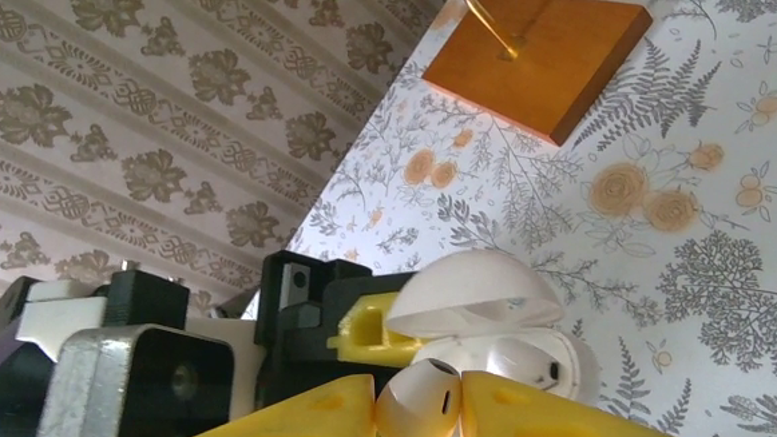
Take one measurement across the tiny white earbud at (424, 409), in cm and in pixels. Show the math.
Real span ≈ 1.3 cm
Opposite edges: (385, 390), (455, 425)
Apparent span = sqrt((455 - 385)^2 + (425 - 390)^2) = 78 px
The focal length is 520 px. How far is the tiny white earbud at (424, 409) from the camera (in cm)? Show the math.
Depth = focal length * real span / apparent span = 520 * 1.3 / 78 = 8.7 cm
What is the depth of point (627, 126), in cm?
37.0
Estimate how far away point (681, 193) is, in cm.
32.0
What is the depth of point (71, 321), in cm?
13.9
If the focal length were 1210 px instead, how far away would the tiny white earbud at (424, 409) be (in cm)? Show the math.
Depth = focal length * real span / apparent span = 1210 * 1.3 / 78 = 20.2 cm
